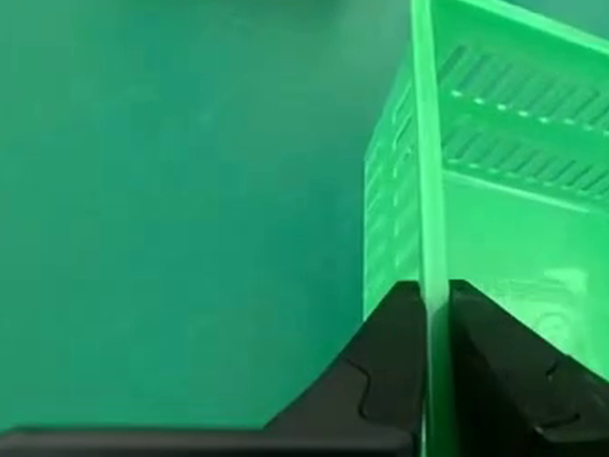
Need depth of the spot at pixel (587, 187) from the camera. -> about 7.7 inches
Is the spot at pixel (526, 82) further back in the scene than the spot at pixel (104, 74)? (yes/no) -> no
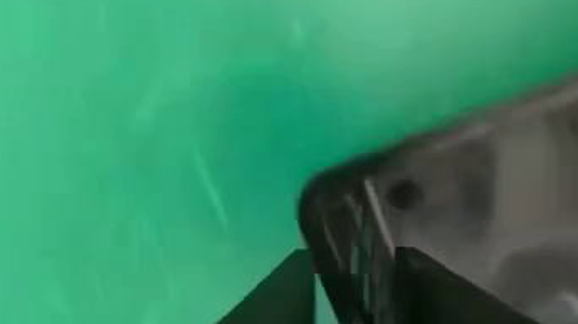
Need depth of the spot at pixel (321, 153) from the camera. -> about 5.4 inches
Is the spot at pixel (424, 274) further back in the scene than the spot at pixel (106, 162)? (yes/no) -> no
